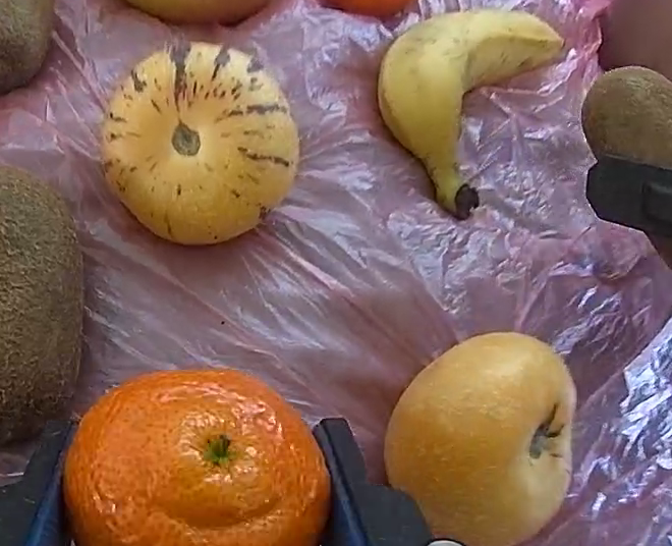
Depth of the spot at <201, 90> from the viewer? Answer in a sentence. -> The camera's distance to the spot at <201, 90> comes out to 0.152 m.
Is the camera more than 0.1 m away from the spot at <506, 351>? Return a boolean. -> true
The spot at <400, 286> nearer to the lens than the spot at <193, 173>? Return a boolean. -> false
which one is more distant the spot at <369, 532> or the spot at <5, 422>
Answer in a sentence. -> Between the spot at <369, 532> and the spot at <5, 422>, the object deeper in the scene is the spot at <5, 422>.
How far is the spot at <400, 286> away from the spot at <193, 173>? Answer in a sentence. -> In the real scene, the spot at <400, 286> and the spot at <193, 173> are separated by 0.066 m, point to point.
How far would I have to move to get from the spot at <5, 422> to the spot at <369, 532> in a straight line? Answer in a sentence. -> The vector from the spot at <5, 422> to the spot at <369, 532> has a length of 0.082 m.
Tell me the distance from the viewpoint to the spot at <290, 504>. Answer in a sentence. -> From the viewpoint of this photo, the spot at <290, 504> is 0.089 m away.
